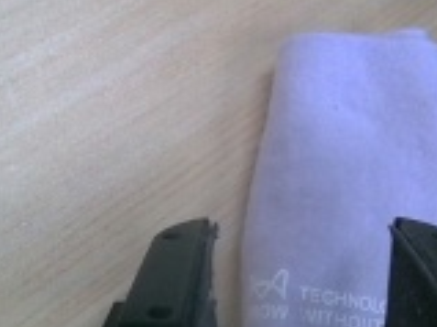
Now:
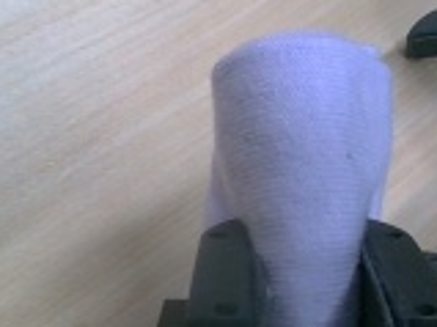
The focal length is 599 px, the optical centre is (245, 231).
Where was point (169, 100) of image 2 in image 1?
[87, 75]
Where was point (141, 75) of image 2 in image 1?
[49, 45]
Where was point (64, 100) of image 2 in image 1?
out of view
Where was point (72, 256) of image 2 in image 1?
out of view
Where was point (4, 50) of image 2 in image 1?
out of view
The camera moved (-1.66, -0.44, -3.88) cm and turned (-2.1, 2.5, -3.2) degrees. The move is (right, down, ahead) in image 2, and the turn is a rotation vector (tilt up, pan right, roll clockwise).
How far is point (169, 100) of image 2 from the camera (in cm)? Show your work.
Match in image 1: (87, 75)
Lens distortion: small
Corrected for the turn = (87, 75) rotated by (2.1, -2.5, 3.2) degrees = (67, 40)
Shift in x = 67 − 169 = -102 px
Pixels from centre = 67 − 245 = -178 px
Depth = (focal length × move right − pixels from centre × move ahead) / shift = (599 × (-1.66) − (-178) × (-3.88)) / (-102) = (-994.34 − 690.64) / (-102) = -1684.98 / (-102) = 16.5 cm
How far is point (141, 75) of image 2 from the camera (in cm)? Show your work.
Match in image 1: (49, 45)
Lens distortion: small
Corrected for the turn = (49, 45) rotated by (2.1, -2.5, 3.2) degrees = (29, 6)
Shift in x = 29 − 141 = -112 px
Pixels from centre = 29 − 245 = -216 px
Depth = (focal length × move right − pixels from centre × move ahead) / shift = (599 × (-1.66) − (-216) × (-3.88)) / (-112) = (-994.34 − 838.08) / (-112) = -1832.42 / (-112) = 16.4 cm
